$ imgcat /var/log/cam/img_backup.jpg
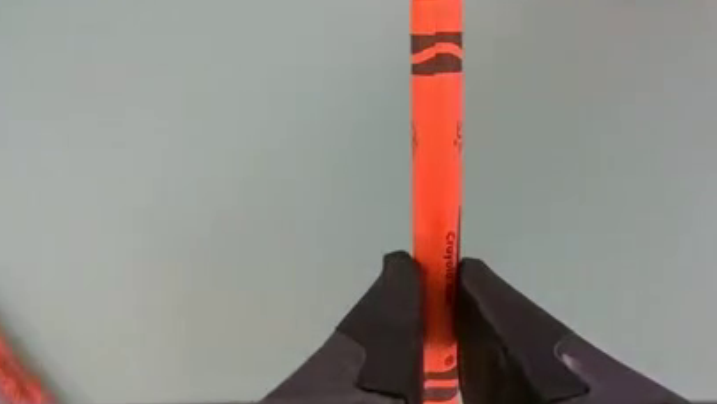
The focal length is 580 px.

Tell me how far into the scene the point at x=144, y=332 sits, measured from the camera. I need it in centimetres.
about 15.9 centimeters

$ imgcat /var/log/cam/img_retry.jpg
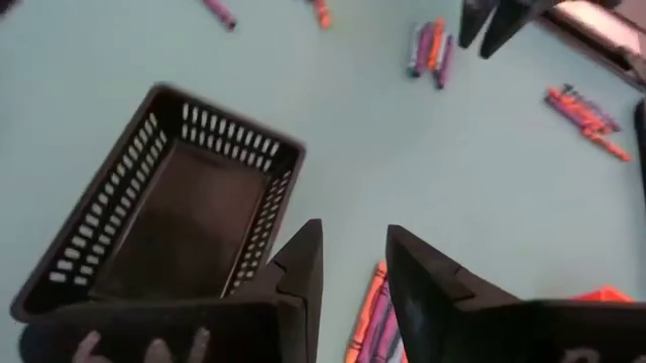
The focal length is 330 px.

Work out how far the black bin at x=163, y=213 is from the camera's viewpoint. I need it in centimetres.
about 24.6 centimeters

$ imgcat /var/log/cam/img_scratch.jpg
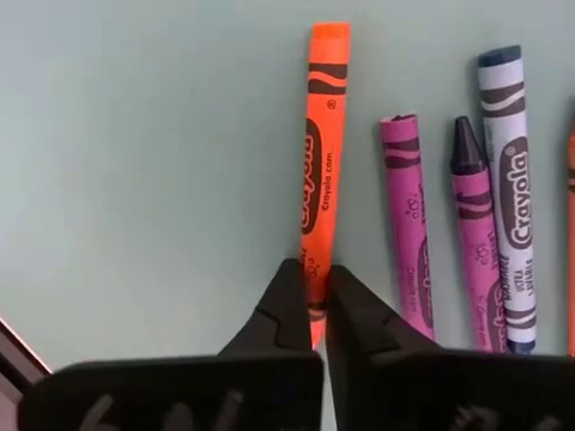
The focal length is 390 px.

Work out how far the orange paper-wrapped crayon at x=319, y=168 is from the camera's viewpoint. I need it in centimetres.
about 9.0 centimeters

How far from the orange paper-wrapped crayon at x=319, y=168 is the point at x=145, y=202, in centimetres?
about 4.7 centimeters

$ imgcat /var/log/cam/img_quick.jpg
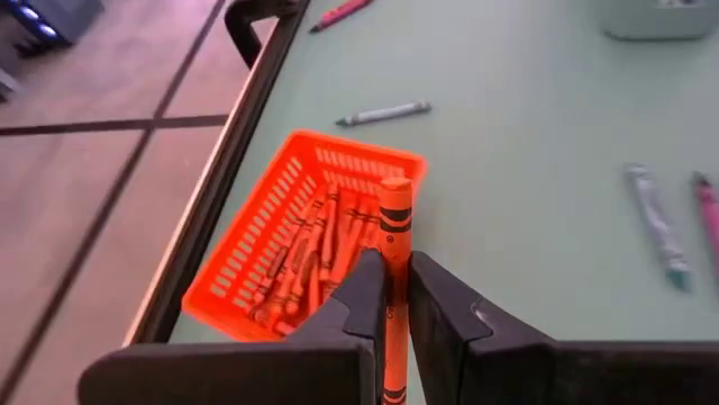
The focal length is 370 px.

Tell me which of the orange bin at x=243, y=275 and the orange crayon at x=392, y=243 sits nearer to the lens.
the orange crayon

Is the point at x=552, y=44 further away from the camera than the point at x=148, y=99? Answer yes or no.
no

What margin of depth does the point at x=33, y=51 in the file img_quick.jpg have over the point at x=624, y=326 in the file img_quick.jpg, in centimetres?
about 245.4 centimeters

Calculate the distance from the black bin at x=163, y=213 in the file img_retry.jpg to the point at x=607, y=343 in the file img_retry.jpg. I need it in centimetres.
about 26.1 centimeters

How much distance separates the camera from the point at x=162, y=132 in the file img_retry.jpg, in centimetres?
about 24.3 centimeters

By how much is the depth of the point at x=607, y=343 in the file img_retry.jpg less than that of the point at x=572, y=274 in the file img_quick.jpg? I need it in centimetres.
20.7 centimeters

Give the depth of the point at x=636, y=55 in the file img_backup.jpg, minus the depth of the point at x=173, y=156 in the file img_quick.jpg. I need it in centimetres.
-152.3 centimeters

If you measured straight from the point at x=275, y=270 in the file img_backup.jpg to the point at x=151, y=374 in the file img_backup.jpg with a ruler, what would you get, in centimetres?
about 4.8 centimeters

